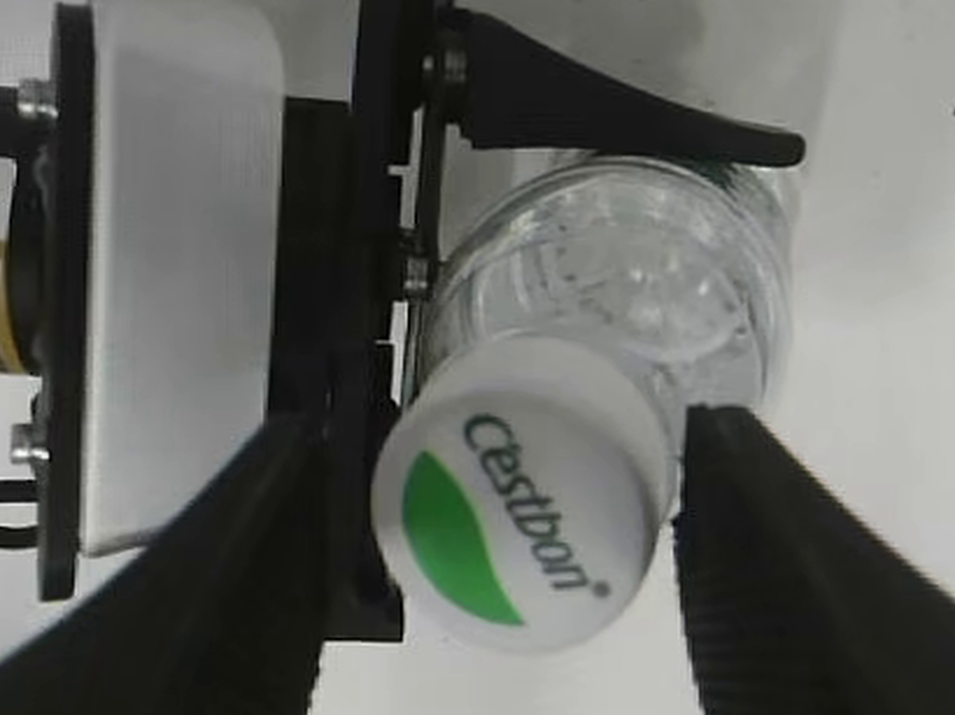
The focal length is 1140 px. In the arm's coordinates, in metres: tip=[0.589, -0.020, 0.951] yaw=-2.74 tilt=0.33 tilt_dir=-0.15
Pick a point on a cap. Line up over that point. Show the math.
Cap: at (525, 520)
Going straight down, the gripper lands at: (505, 493)
Offset right in the picture ≈ 0.003 m
Offset up in the picture ≈ 0.000 m
Picture right, in the arm's axes = (cos(yaw), sin(yaw)) = (cos(-2.74), sin(-2.74)) = (-0.920, -0.391)
Picture up, in the arm's axes = (-sin(yaw), cos(yaw)) = (0.391, -0.920)
Move = offset right × picture right + offset up × picture up = 0.003 × (-0.920, -0.391) + 0.000 × (0.391, -0.920) = (-0.003, -0.001) m
New position = tip + move = (0.589, -0.020) + (-0.003, -0.001) = (0.586, -0.021) m
Length of the move = √((-0.003)² + (-0.001)²) = 0.003 m
Lined up to begin with (within 0.02 m)? 0.003 < 0.02, so yes
